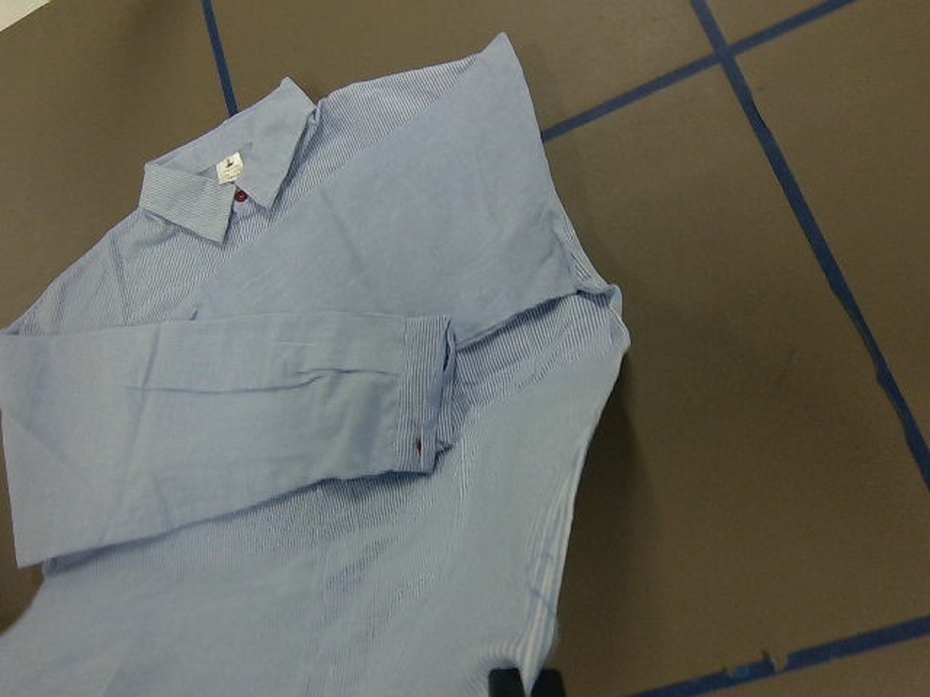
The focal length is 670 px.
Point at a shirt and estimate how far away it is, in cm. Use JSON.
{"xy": [301, 405], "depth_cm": 51.8}
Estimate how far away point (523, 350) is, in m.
0.484
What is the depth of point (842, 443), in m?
0.426
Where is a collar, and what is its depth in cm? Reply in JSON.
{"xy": [182, 192], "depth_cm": 61.5}
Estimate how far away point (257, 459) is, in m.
0.520
